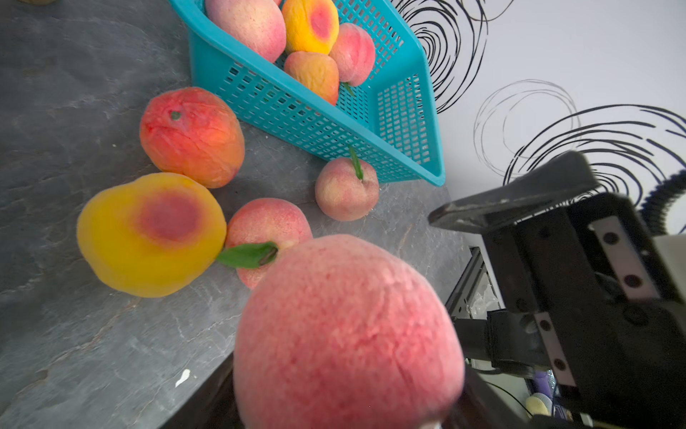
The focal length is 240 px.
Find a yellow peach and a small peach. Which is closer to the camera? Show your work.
Yellow peach: pixel (148, 234), depth ≈ 13.3 cm
Small peach: pixel (347, 190), depth ≈ 26.7 cm
Comparison: 13.3 < 26.7
Closer to the camera: yellow peach
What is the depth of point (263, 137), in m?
0.283
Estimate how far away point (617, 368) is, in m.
0.120
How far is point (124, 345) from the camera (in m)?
0.166
